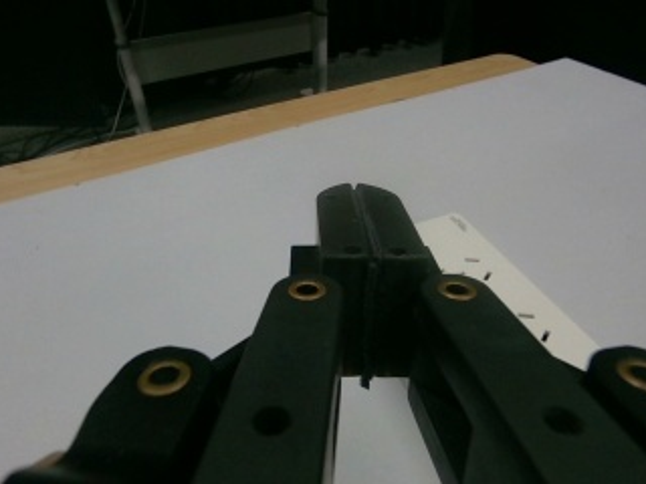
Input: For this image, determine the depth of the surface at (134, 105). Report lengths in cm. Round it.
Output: approximately 168 centimeters
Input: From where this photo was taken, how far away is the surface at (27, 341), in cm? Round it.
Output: approximately 24 centimeters
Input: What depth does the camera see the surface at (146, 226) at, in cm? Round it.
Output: approximately 32 centimeters
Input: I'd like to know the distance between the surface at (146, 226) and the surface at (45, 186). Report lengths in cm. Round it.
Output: approximately 13 centimeters
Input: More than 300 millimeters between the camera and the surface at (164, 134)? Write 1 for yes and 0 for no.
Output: 1
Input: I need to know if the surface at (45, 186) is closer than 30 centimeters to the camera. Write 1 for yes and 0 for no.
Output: 0
